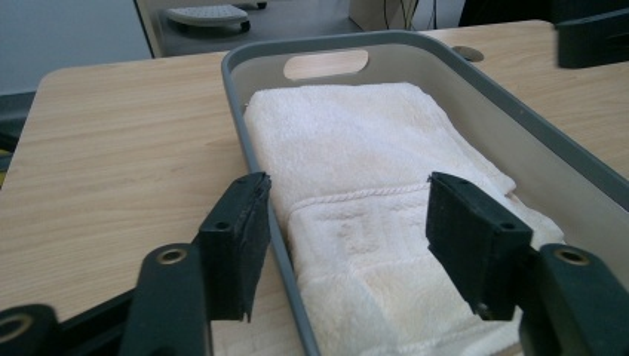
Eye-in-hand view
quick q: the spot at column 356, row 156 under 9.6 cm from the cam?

no

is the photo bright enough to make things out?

yes, it's lit well enough

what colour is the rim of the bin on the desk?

the rim is grey.

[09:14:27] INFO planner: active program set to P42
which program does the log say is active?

the log says the active program is P42.

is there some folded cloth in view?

yes, there is

